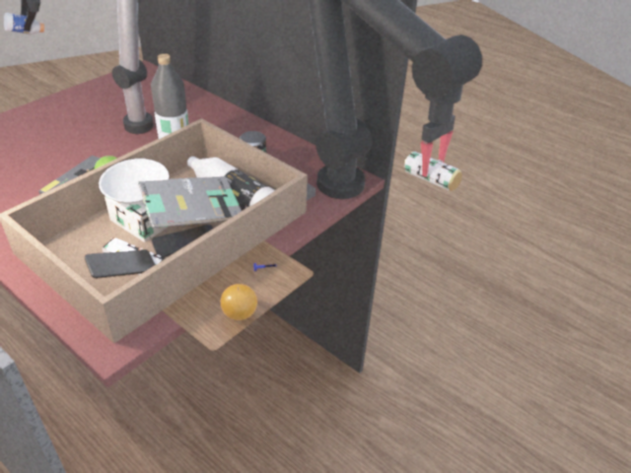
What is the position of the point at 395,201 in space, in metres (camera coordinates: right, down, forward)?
(0.419, -0.183, 3.147)

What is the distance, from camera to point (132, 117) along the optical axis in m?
1.840

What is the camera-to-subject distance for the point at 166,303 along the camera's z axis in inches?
51.95

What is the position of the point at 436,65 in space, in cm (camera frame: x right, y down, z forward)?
(24.6, -34.9, 123.0)

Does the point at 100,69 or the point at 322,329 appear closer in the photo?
the point at 322,329

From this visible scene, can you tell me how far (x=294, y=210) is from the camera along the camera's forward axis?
155.3 cm

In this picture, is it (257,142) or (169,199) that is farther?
(257,142)

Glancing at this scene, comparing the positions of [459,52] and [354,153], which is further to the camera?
[354,153]

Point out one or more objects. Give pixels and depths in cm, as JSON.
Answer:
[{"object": "can", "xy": [435, 171], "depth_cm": 139.3}, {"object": "bottle", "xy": [19, 24], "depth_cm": 188.5}]

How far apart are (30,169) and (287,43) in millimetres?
809

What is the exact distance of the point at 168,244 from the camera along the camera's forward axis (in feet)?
4.812

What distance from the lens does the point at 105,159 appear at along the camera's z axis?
1626 millimetres

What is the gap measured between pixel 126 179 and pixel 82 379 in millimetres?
1062

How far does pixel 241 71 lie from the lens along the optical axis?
1915 mm

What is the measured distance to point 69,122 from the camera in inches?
74.65

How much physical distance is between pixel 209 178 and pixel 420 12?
4.265m

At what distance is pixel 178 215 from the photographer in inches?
54.57

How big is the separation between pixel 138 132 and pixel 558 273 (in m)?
1.968
